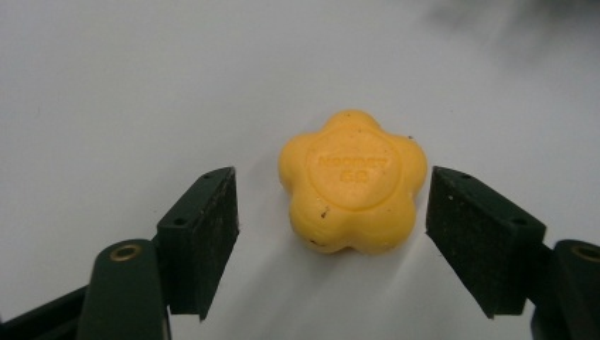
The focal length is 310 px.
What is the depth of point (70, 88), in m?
0.20
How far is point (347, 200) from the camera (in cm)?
12.0
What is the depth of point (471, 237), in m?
0.08
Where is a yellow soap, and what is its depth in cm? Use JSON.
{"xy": [353, 167], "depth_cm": 12.6}
